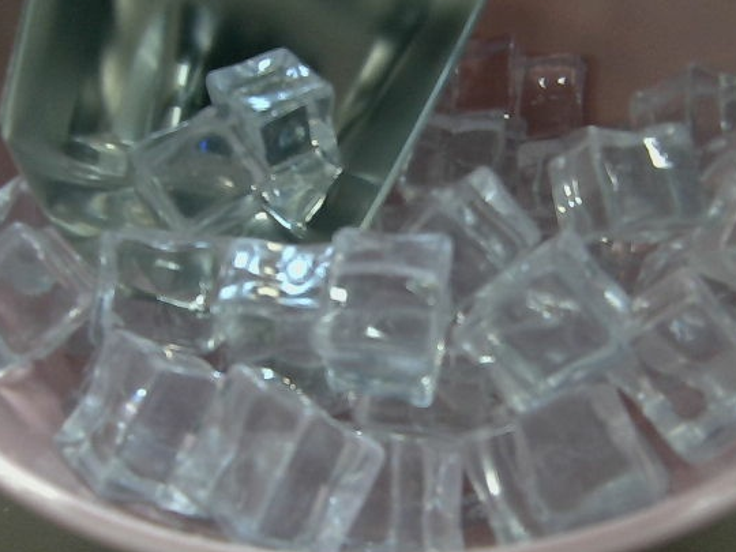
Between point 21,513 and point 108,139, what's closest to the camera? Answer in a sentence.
Of point 21,513 and point 108,139, the camera is closer to point 108,139.
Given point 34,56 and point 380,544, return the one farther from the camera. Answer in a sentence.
Between point 34,56 and point 380,544, the object deeper in the scene is point 34,56.
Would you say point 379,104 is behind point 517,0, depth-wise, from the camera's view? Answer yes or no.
no
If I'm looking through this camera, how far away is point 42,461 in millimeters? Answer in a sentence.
Measured from the camera, point 42,461 is 90 mm away.
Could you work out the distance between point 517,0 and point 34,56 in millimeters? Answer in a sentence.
Going straight from point 517,0 to point 34,56 covers 141 mm.
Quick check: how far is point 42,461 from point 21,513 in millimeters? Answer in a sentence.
A straight line from point 42,461 to point 21,513 would be 114 mm long.
